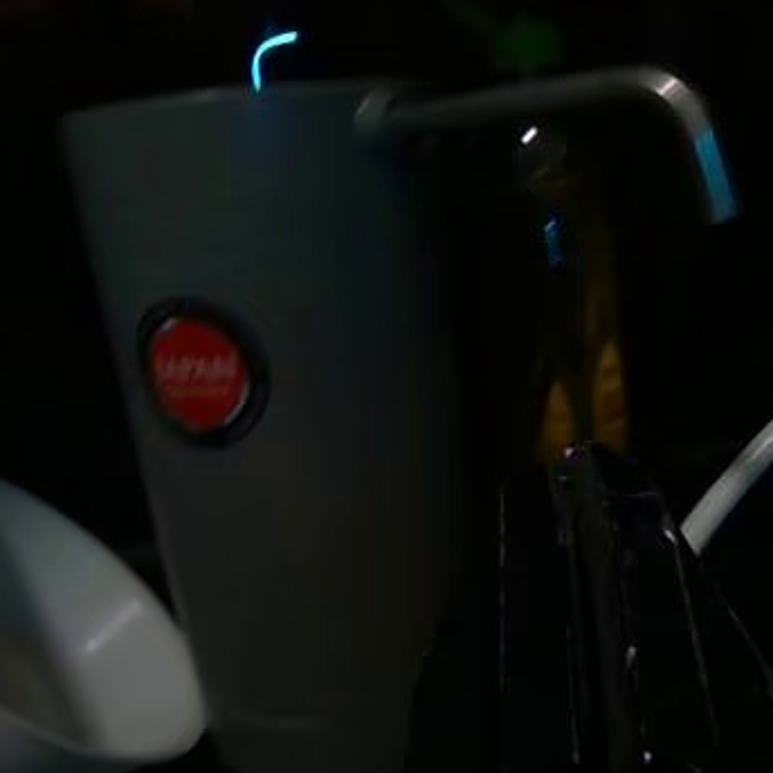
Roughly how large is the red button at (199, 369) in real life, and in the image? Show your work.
Physical size ≈ 3.5 cm
Endpoints: (199, 320), (199, 432)
Size in pixels = 432 - 320 = 112 px
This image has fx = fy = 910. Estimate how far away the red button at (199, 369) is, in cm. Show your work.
Depth = focal length · physical size / size in pixels = 910 · 3.5 / 112 = 28.4 cm
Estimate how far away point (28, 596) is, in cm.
37.4
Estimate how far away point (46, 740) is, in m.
0.278
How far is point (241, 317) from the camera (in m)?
0.272
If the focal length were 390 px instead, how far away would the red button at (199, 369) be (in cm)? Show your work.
Depth = focal length · physical size / size in pixels = 390 · 3.5 / 112 = 12.2 cm
